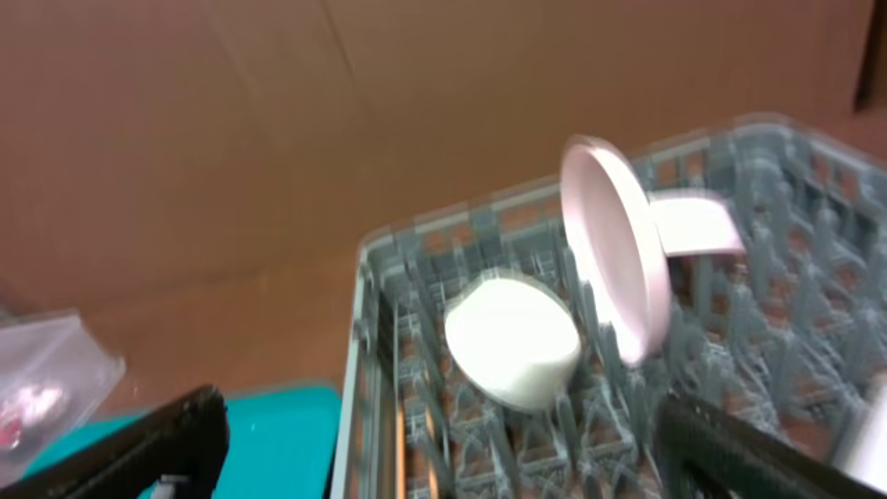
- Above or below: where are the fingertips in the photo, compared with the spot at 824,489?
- Above
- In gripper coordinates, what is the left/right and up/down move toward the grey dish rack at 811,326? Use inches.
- Right by 11.8 inches / down by 5.4 inches
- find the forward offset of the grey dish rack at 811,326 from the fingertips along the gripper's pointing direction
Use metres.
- Approximately 0.234 metres
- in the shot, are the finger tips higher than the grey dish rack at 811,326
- No
